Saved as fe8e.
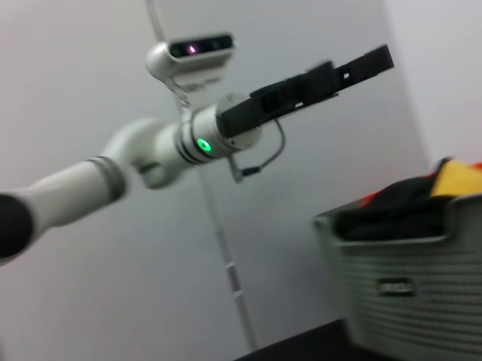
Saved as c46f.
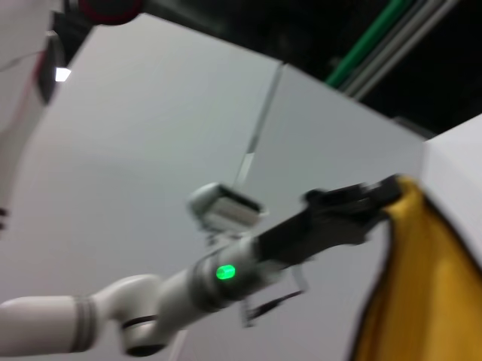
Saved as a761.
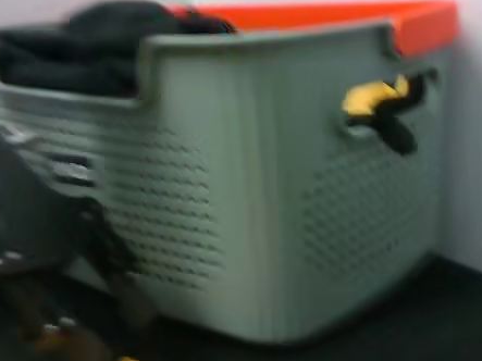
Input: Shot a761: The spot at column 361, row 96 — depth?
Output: Looks like 43.5cm.
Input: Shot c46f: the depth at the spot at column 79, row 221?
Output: 73.1cm from the camera.
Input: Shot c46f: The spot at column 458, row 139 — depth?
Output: Depth: 101.6cm.
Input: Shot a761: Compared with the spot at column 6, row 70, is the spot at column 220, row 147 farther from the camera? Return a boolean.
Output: false
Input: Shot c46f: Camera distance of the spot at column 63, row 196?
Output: Looks like 74.2cm.
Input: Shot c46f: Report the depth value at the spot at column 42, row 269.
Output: 68.3cm from the camera.
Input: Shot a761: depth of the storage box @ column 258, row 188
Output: The depth is 38.7cm.
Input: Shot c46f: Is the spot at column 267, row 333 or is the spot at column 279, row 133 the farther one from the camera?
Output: The spot at column 279, row 133 is further.
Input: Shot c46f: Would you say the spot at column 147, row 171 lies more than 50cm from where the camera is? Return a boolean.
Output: true
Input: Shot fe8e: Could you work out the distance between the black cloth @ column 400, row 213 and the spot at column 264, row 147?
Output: Somewhere around 28.9cm.
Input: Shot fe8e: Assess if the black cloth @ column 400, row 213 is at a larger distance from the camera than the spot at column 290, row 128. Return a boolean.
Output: false
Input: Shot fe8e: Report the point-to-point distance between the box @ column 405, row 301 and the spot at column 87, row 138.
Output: ~51.3cm
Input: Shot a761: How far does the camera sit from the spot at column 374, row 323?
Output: Close to 46.1cm.
